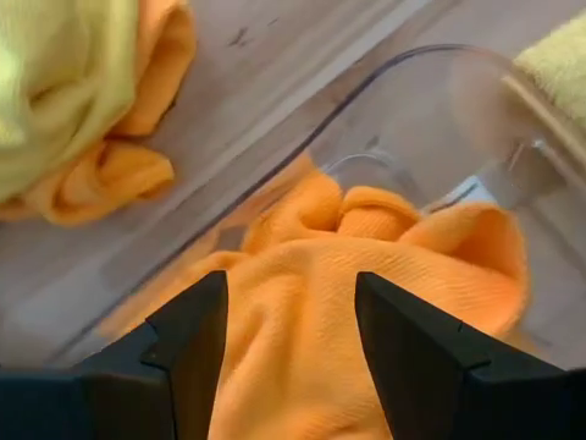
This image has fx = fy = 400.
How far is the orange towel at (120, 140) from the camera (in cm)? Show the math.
True size ≈ 12.0 cm
Edges: (64, 224), (194, 34)
Size in the image = sqrt((194 - 64)^2 + (224 - 34)^2) = 230 px
Distance from the camera = focal length * true size / size in the image = 400 * 12.0 / 230 = 20.9 cm
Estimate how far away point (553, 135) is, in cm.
21.2
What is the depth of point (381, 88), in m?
0.217
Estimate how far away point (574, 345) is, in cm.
21.8
